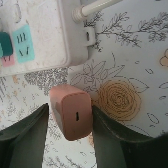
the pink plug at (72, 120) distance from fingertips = 2.8 centimetres.
